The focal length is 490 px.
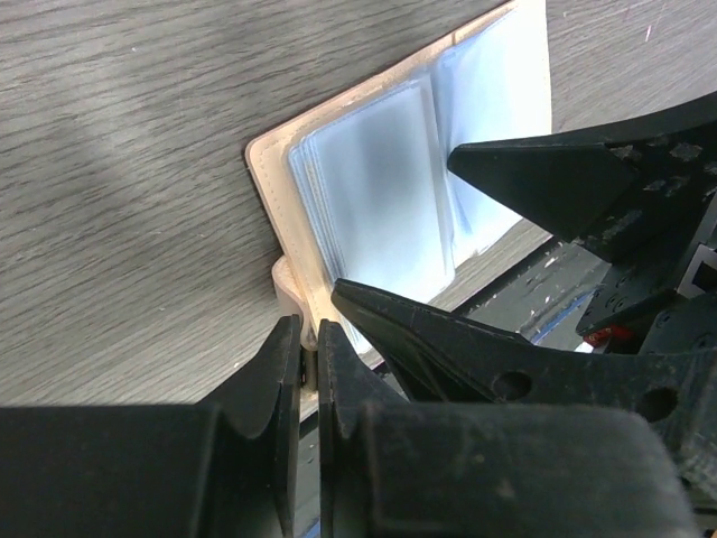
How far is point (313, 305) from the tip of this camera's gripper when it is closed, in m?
0.034

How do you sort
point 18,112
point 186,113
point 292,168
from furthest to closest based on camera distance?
point 292,168 → point 186,113 → point 18,112

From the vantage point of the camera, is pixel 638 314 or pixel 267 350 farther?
pixel 638 314

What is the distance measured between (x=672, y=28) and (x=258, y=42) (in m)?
0.305

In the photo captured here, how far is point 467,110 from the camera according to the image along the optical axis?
209mm

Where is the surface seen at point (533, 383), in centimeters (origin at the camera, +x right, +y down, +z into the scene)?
(3.9, 2.6, 11.4)

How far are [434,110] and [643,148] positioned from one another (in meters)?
0.073

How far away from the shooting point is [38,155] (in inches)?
4.42

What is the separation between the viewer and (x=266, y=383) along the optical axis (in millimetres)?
91

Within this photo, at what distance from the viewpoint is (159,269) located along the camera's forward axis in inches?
5.63

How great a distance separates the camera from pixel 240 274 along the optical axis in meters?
0.163

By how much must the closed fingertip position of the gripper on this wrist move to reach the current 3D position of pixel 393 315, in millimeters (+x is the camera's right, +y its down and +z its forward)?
(27, -5, 2)

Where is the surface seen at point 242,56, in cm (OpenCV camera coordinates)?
(-3.4, -6.3, 14.0)

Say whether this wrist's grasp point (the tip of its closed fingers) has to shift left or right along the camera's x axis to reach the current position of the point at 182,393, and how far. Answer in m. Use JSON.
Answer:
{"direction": "left", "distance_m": 0.044}

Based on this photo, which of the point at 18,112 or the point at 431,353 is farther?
the point at 431,353

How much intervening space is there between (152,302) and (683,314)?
14.9 centimetres

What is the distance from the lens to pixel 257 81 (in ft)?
0.477

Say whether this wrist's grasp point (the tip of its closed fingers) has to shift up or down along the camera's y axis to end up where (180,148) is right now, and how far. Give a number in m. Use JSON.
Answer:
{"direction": "up", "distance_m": 0.054}

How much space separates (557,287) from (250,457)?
0.321 metres

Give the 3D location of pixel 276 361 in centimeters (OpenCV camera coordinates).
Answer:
(-1.8, 2.0, 10.4)

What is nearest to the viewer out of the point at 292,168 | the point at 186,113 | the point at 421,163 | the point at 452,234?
the point at 186,113

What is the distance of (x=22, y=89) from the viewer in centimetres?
10.6

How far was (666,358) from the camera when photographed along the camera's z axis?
95mm

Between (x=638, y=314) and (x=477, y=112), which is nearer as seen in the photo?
(x=638, y=314)

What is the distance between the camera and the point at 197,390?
0.166m

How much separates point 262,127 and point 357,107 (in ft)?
0.121
